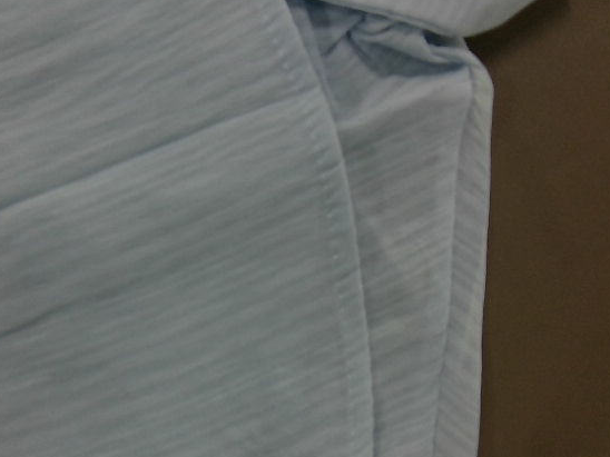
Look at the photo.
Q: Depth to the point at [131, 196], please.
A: 143mm
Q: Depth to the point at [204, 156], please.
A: 144mm
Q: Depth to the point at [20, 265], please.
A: 142mm
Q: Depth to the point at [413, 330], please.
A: 143mm
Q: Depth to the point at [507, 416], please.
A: 145mm
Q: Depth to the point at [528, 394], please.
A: 145mm
